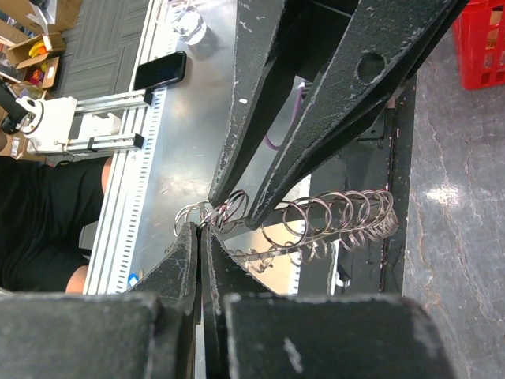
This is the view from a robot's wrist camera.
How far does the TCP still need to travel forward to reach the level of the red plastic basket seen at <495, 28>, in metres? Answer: In the gripper's forward direction, the gap from the tips to the red plastic basket seen at <495, 28> measures 0.253 metres.
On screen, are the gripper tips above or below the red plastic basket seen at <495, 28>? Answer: In the image, the gripper tips are below the red plastic basket seen at <495, 28>.
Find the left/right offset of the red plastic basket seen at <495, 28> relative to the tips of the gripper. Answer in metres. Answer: Measured sideways from the fingers, the position of the red plastic basket seen at <495, 28> is 0.292 metres right.
